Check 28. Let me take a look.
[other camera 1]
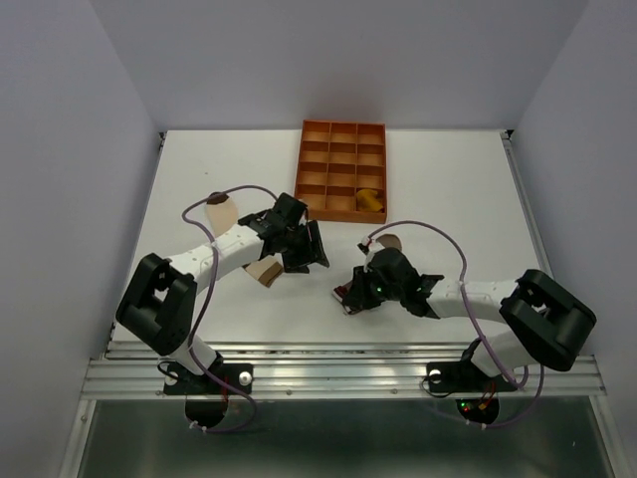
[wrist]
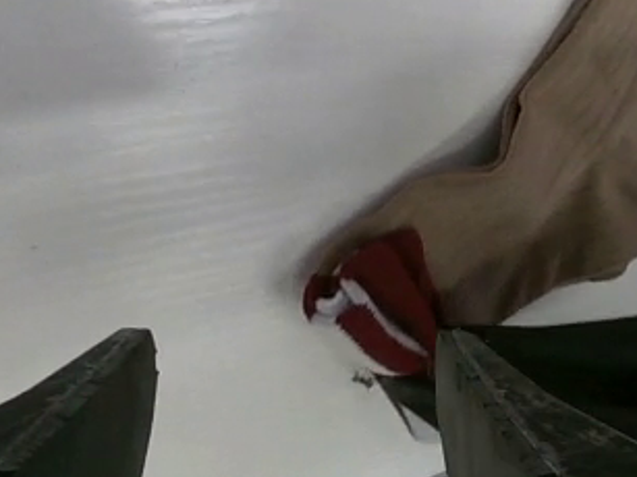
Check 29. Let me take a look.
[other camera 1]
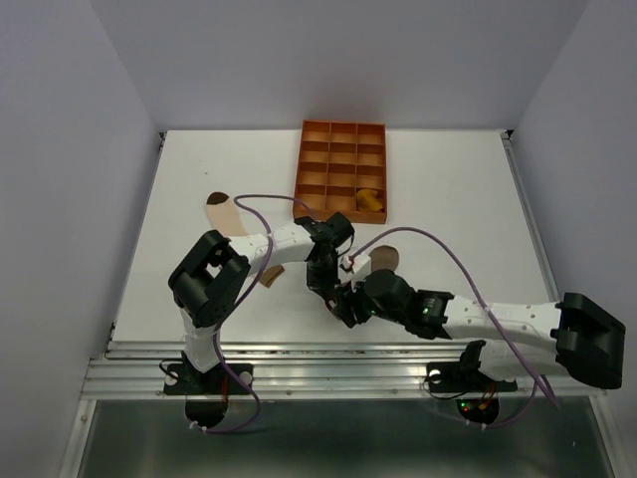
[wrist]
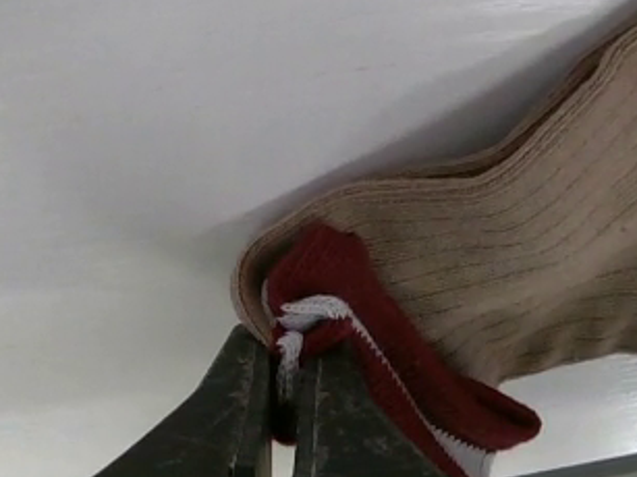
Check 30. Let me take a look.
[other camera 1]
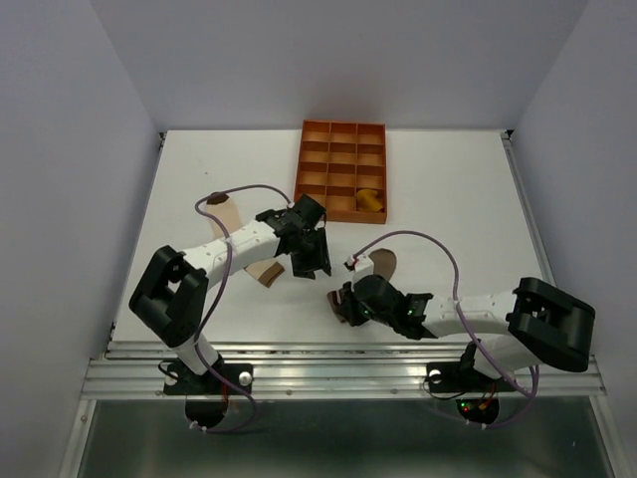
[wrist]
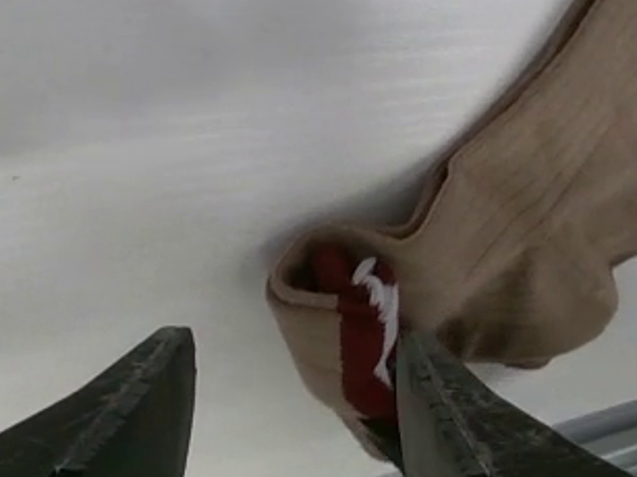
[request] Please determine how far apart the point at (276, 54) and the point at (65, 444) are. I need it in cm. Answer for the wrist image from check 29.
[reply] 11 cm
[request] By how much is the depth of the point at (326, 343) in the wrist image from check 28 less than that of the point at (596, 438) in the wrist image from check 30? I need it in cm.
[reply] 9 cm
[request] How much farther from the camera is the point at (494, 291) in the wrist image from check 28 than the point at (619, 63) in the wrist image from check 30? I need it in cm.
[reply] 6 cm
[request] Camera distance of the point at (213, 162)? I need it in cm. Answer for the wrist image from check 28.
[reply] 20 cm
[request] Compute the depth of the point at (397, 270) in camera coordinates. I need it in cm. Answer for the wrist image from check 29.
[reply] 15 cm
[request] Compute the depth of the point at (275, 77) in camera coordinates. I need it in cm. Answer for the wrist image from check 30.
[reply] 18 cm
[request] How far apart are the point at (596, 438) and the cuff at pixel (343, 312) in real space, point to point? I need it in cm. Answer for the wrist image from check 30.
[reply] 20 cm
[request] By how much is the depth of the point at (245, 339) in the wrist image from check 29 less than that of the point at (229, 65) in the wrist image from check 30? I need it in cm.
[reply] 4 cm
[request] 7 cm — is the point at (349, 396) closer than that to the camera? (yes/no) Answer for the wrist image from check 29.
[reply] no
